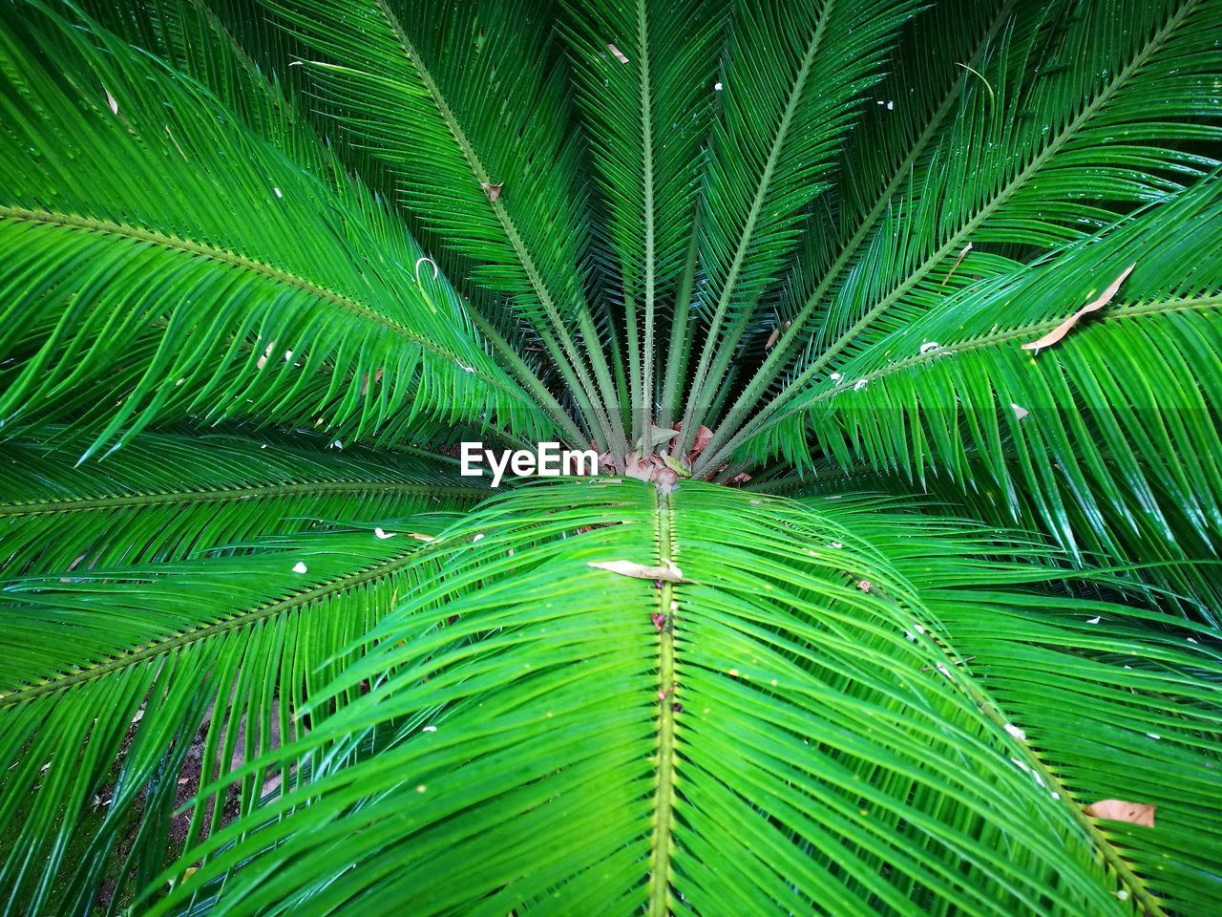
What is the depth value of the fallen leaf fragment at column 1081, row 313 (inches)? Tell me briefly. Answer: It's about 19 in away.
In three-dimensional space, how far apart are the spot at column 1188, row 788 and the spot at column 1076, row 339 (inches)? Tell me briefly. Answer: It's about 11 in.
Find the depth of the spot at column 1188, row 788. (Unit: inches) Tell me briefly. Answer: The depth is 14 in.
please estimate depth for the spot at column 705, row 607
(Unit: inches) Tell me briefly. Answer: I'd estimate 15 in.
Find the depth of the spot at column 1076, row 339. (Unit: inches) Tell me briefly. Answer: The camera is 19 in from the spot at column 1076, row 339.
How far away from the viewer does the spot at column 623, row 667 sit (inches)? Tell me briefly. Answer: It's roughly 14 in from the lens.
